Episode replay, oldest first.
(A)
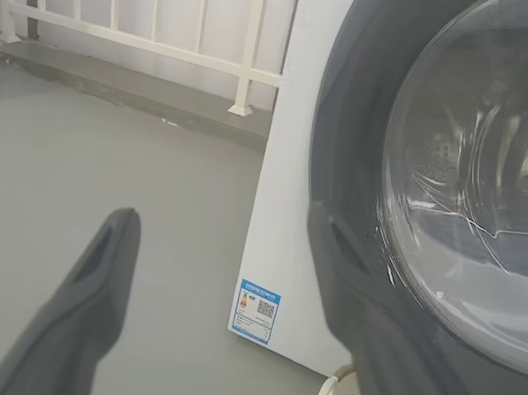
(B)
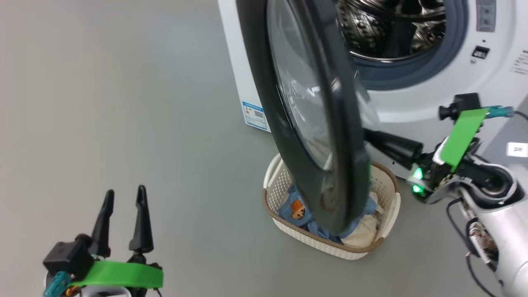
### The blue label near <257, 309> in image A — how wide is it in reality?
7.0 cm.

